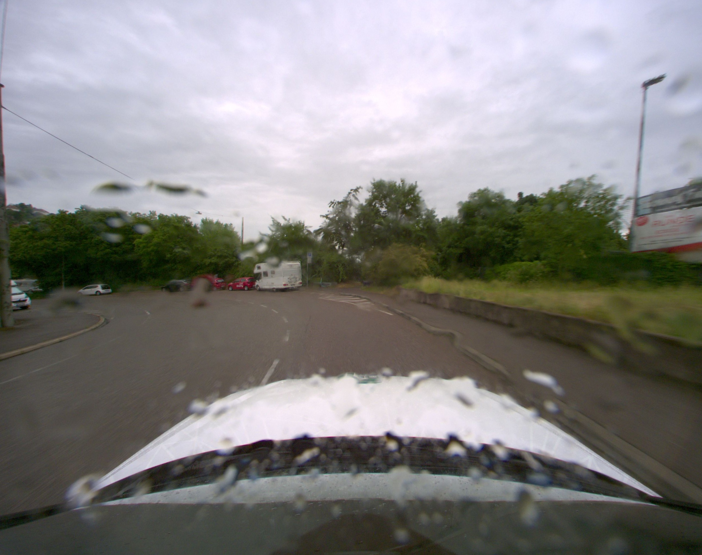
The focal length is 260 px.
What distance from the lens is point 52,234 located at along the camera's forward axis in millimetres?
36316

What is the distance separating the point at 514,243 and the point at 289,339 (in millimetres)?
21906

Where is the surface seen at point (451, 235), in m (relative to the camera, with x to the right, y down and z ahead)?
(9.68, -4.02, 26.68)

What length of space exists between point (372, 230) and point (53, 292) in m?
55.9

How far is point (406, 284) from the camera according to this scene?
15.4m

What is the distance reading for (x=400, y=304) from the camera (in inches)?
464

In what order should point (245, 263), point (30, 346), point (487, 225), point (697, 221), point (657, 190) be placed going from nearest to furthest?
point (30, 346) < point (697, 221) < point (657, 190) < point (487, 225) < point (245, 263)

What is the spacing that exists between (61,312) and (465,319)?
2989 cm

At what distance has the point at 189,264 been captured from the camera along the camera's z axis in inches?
1540

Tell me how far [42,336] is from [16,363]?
4.40 metres

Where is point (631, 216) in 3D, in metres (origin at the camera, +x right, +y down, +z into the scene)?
(14.36, -3.04, 13.70)

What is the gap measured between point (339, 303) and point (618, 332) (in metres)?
11.6

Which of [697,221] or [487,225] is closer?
[697,221]

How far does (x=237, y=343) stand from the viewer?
669 centimetres

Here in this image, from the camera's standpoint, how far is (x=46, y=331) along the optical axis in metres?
10.5

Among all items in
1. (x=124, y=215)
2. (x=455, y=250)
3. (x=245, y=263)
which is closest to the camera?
(x=455, y=250)

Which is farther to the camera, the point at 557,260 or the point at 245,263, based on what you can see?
the point at 245,263

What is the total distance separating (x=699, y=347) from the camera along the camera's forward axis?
3.03m

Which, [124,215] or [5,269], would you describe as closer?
[5,269]

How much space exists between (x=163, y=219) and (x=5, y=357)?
39733mm

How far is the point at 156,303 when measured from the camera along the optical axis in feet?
74.7

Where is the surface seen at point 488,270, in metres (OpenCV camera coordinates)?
(12.36, -0.47, 24.52)

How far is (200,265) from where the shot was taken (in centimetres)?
3905
